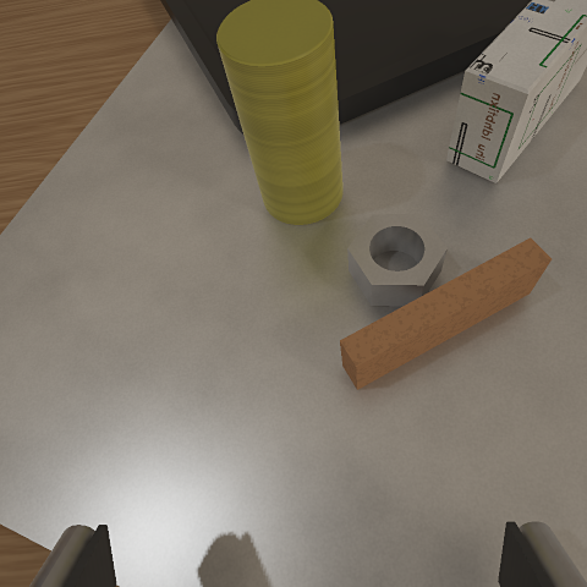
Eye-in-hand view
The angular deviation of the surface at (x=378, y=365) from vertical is 0 deg.
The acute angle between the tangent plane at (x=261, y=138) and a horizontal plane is 90 deg.
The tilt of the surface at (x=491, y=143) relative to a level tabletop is 90 deg.
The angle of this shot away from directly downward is 30 deg.
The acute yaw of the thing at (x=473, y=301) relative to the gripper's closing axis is 27 deg.
